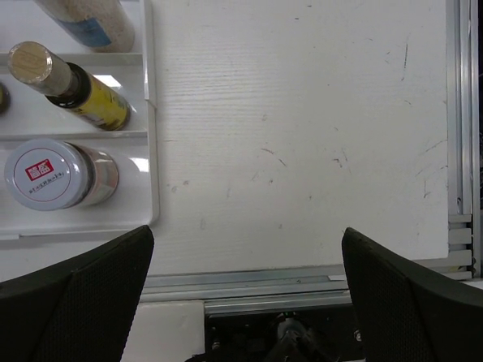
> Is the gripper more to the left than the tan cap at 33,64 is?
no
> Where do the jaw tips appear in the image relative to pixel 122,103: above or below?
below
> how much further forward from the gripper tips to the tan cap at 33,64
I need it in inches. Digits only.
4.4
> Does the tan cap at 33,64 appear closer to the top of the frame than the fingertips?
yes
